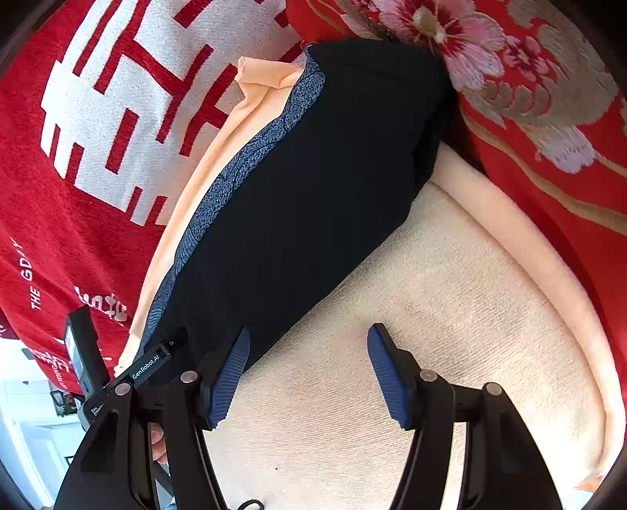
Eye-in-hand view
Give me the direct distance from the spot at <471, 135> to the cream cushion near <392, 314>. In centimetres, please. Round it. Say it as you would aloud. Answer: Nine centimetres.
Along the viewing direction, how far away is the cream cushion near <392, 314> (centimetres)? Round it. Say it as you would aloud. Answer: Eleven centimetres.
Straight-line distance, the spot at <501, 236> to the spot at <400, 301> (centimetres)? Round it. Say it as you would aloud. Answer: Six centimetres.
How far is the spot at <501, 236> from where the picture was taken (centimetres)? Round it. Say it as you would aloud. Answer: Eight centimetres.
